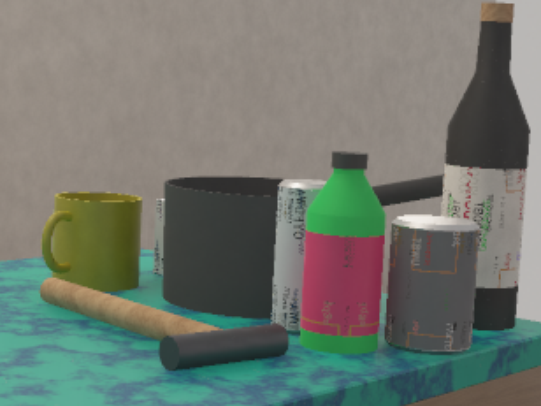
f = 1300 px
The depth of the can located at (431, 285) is 1.1 m.
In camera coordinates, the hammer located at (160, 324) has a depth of 1.1 m.
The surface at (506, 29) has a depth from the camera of 1.2 m.
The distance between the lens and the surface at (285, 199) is 1.1 m.
